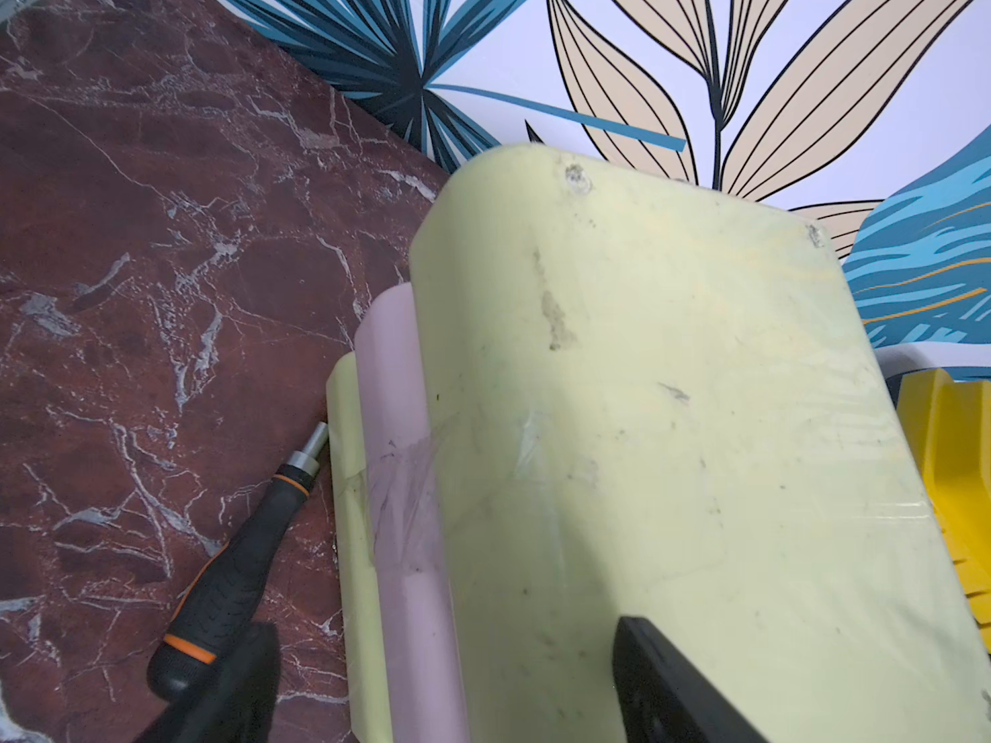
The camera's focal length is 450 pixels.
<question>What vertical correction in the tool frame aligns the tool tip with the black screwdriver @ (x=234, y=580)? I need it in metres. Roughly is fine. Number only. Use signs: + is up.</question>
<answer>-0.11</answer>
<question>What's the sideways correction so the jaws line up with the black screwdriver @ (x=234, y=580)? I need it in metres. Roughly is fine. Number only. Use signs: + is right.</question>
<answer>-0.11</answer>
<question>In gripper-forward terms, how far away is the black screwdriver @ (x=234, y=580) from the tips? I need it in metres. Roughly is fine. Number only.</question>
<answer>0.11</answer>
